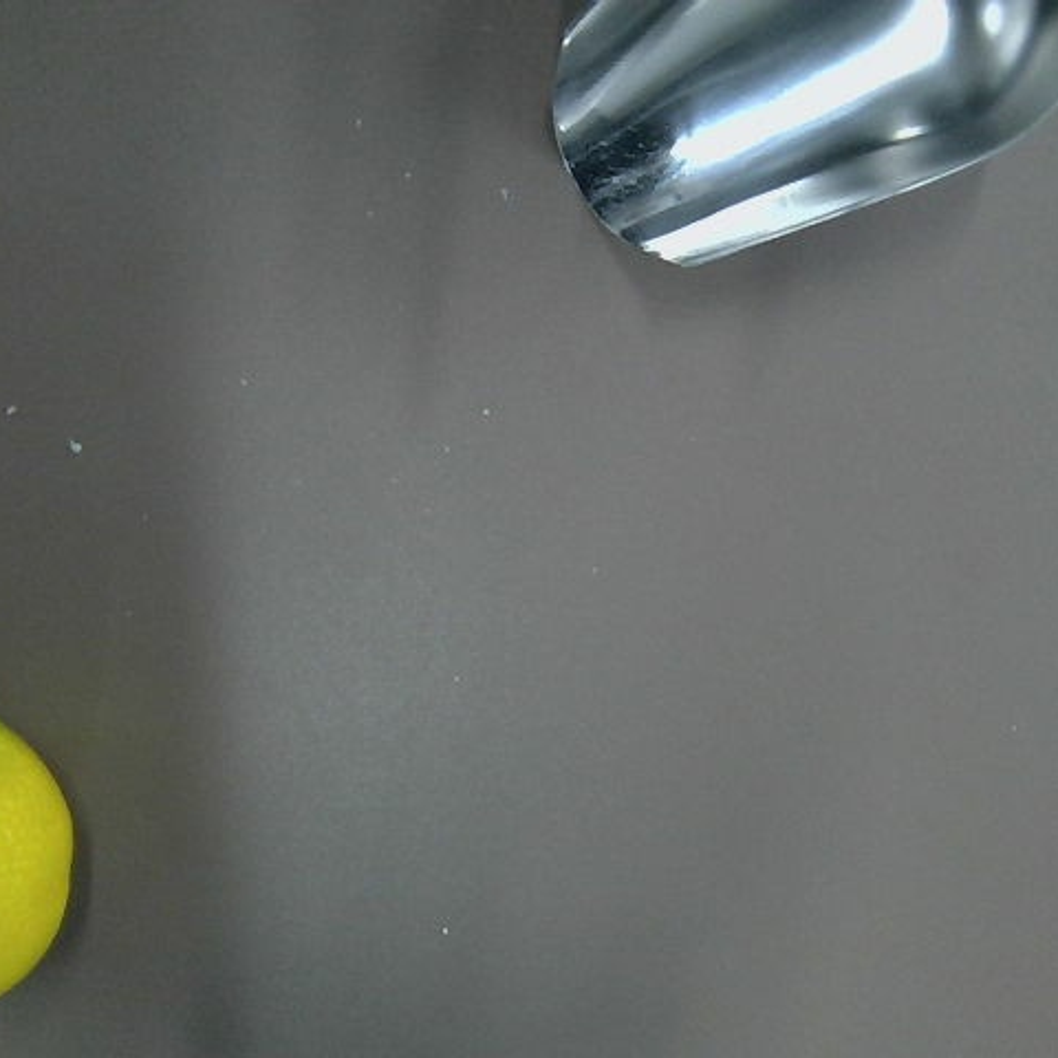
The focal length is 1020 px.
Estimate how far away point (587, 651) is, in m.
0.332
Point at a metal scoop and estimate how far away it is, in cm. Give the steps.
Pixel: (724, 126)
Endpoints: (556, 132), (1023, 132)
Apparent span = 1023 - 556 = 467 px
Actual span ≈ 12.8 cm
Depth = focal length × actual span / apparent span = 1020 × 12.8 / 467 = 28.0 cm
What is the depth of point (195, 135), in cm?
27.6
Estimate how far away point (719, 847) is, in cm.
36.0
